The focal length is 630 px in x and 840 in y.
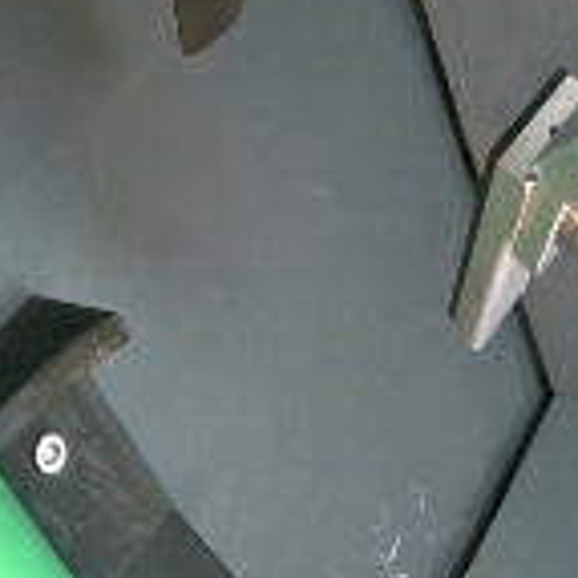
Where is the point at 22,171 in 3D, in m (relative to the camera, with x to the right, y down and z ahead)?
(-0.088, -0.029, 0.209)

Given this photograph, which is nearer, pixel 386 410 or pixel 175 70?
pixel 175 70

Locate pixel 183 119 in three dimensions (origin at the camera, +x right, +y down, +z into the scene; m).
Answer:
(-0.040, -0.049, 0.243)

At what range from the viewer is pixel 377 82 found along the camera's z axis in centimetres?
30.2

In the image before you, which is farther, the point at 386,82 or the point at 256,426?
the point at 386,82

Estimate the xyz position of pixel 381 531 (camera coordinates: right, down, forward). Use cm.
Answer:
(4.6, 8.9, 31.1)

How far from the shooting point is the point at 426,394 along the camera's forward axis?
0.33m

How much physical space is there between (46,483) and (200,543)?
56 mm

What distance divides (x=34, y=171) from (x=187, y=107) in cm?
6.1

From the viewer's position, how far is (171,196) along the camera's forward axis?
24.0 cm

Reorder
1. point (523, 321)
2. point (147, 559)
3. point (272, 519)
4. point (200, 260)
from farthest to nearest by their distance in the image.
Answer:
point (523, 321) → point (272, 519) → point (200, 260) → point (147, 559)

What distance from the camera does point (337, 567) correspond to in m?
0.29

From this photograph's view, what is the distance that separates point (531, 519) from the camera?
35.1 cm

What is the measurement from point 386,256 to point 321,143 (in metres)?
0.06

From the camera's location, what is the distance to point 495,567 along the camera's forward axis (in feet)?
1.11

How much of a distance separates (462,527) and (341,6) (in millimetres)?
218

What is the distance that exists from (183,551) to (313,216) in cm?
11.9

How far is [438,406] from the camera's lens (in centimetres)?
33.4

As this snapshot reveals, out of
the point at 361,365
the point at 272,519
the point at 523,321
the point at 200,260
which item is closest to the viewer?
the point at 200,260

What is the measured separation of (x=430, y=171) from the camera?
1.065 feet

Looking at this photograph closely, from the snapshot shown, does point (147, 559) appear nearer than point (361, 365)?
Yes

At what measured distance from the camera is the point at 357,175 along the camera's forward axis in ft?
0.97

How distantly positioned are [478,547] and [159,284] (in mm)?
226
